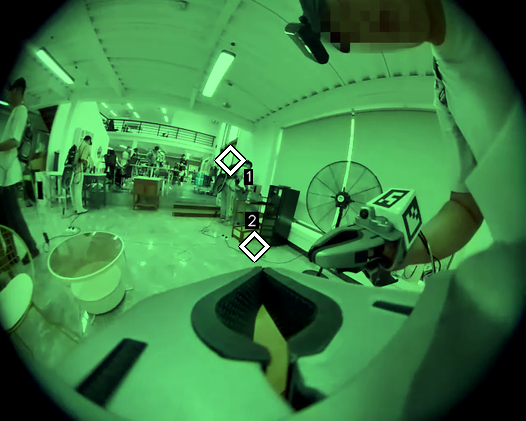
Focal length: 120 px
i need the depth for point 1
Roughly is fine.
About 4.7 meters.
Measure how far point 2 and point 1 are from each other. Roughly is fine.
Straight line: 3.8 meters.
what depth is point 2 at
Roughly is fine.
Its depth is about 2.0 meters.
